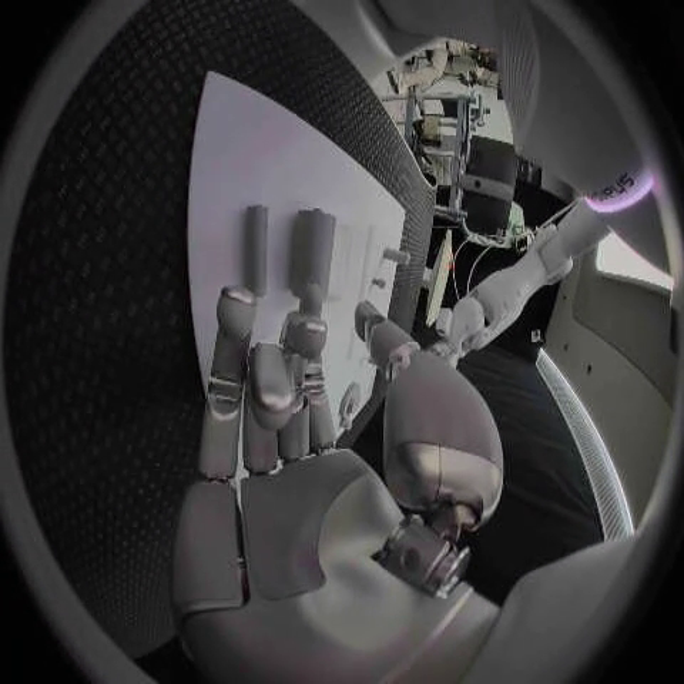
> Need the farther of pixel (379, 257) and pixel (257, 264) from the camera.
Pixel (379, 257)
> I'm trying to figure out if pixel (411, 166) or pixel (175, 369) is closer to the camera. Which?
Pixel (175, 369)
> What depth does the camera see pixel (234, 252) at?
0.11m
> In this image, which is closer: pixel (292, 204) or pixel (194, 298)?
Pixel (194, 298)
